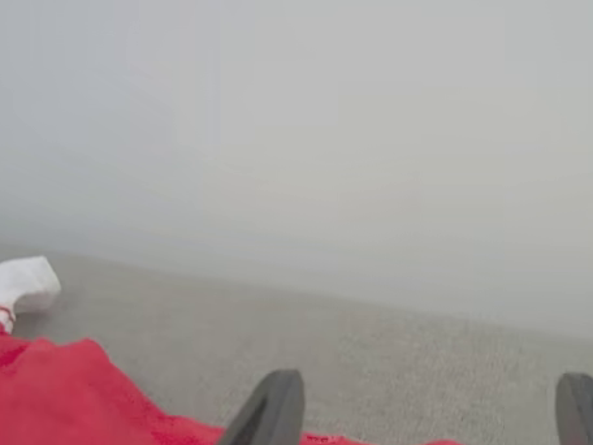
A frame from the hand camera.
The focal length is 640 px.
Distance between the pale wall located at [369, 7] and the spot at [216, 273] please
Give it in meters. Format: JSON -> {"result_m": 0.285}
Report the depth value at the pale wall located at [369, 7]. Give it in meters. Format: JSON -> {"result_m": 0.468}
Estimate the camera's range to the spot at [220, 133]. Give it in meters. Format: JSON -> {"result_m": 0.560}
Checking: how far is the spot at [545, 280] from the spot at [59, 435] (meters)? Format: JSON -> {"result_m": 0.377}
How distant is the spot at [220, 133] from the spot at [74, 181] (meters)? Format: JSON -> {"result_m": 0.161}
What's the depth to the spot at [549, 72] (meters)? Format: JSON -> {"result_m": 0.442}
What is the depth value of the spot at [342, 211] (meters)? Format: JSON -> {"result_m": 0.550}
Looking at this photo, would you say the spot at [216, 273] is nearer to the camera than the spot at [59, 435]? Format: JSON -> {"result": false}
